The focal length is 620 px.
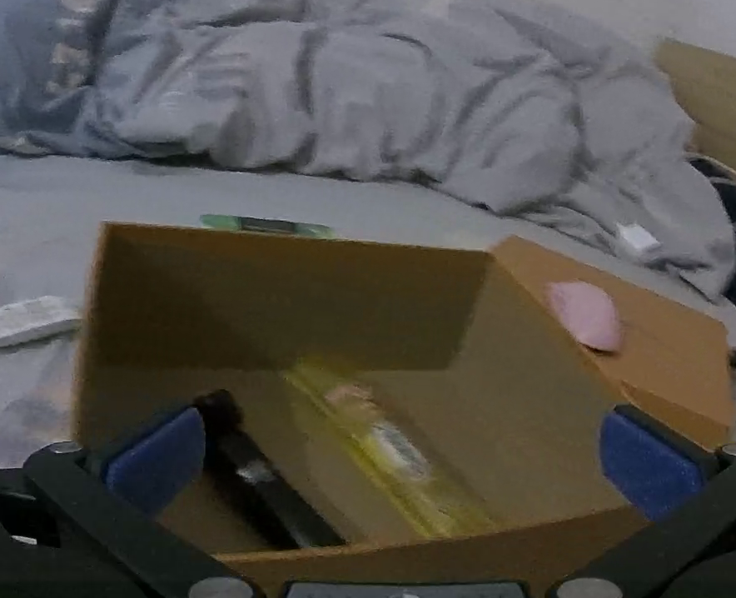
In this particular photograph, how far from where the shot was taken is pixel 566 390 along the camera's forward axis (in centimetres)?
38.4

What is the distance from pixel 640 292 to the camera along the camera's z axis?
0.670m

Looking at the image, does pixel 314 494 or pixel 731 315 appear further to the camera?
pixel 731 315

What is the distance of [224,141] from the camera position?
0.817m

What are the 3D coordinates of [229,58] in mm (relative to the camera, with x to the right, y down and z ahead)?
(-208, -349, 854)

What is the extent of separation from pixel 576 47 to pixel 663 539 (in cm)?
126.9

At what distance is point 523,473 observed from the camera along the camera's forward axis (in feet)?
1.386

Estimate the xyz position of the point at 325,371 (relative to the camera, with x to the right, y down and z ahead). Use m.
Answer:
(-0.030, 0.050, 0.430)

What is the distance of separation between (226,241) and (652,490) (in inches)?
13.10

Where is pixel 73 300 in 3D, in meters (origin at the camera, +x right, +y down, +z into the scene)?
(-0.251, 0.003, 0.491)

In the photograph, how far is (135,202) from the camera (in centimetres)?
69.3

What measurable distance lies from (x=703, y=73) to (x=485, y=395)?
126.4 cm

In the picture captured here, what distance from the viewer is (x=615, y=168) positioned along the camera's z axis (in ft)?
3.491

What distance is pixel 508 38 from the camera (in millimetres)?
1059

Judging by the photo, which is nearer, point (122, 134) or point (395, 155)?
point (122, 134)

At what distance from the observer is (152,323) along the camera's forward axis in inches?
16.27

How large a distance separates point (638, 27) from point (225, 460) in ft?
5.102

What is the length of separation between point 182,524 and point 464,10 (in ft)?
3.483

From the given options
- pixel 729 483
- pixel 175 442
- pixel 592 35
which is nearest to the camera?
pixel 729 483

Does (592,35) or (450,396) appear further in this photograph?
(592,35)

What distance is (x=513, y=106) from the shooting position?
39.28 inches

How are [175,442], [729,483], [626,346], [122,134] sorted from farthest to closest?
[122,134]
[626,346]
[175,442]
[729,483]

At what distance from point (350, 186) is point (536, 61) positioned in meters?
0.448
